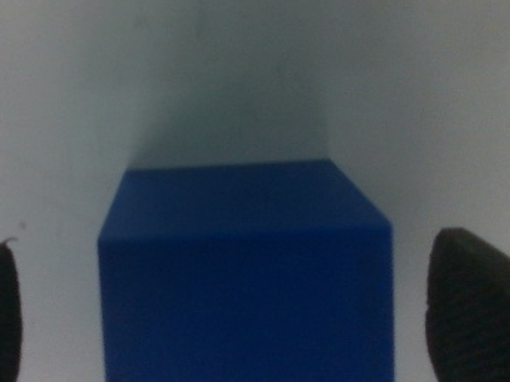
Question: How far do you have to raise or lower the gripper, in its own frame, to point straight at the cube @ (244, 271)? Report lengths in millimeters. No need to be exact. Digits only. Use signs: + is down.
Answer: -5

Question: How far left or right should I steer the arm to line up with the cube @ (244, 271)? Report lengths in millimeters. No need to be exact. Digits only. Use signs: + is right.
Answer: +4

